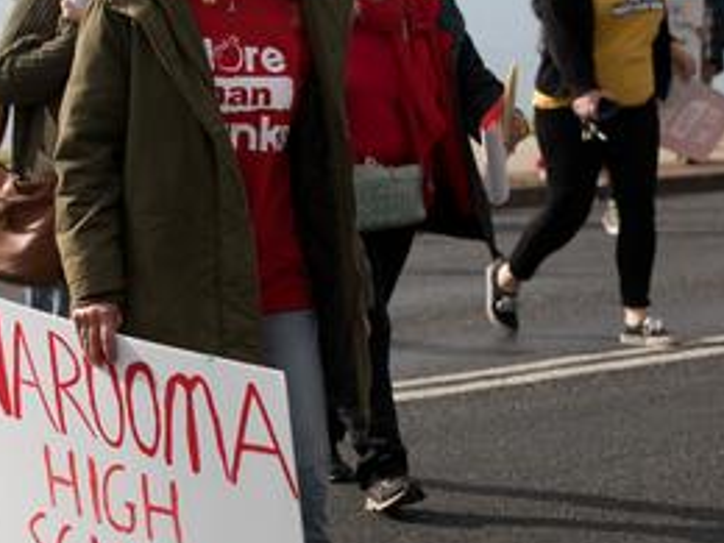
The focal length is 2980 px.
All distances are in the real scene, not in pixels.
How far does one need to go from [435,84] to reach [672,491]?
52.4 inches

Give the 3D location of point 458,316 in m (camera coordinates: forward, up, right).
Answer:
(12.31, -0.18, 0.39)

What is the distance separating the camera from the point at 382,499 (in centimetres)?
810

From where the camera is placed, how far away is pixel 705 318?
39.9 feet

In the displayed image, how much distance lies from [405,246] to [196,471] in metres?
3.05

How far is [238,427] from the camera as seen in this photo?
5.37 metres

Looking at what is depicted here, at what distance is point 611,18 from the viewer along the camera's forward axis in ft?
35.4

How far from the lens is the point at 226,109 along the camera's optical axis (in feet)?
18.3

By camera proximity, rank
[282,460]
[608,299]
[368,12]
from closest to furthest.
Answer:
[282,460] → [368,12] → [608,299]

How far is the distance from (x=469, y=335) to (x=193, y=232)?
20.5 ft

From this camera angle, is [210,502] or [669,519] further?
[669,519]

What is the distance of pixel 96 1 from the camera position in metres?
5.52

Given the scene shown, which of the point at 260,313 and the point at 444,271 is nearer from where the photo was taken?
the point at 260,313

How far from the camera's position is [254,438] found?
17.6ft

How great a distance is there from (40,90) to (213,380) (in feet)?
3.68

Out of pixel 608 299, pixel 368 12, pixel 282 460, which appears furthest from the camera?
pixel 608 299

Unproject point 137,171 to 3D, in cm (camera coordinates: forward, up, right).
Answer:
(549, 19, -41)

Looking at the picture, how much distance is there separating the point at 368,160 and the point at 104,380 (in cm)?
247

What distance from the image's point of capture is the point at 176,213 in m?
5.49

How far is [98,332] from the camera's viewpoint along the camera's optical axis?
549 centimetres

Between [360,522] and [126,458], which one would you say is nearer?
[126,458]

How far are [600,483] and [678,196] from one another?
389 inches

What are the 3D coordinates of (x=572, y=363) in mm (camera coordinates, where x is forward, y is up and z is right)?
(10788, -331, 755)
